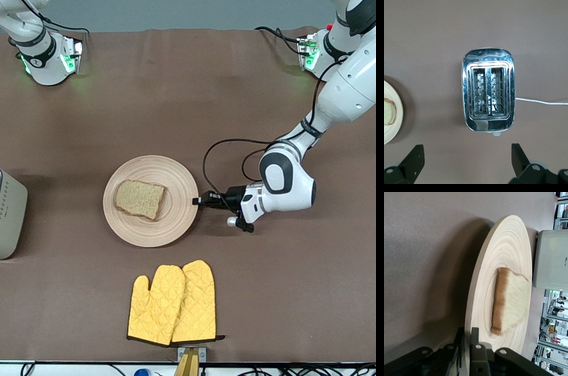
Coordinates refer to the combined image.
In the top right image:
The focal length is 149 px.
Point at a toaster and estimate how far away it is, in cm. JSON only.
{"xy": [488, 94], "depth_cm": 43.5}
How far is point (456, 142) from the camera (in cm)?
64.2
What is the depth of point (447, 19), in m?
0.590
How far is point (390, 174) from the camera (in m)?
0.100
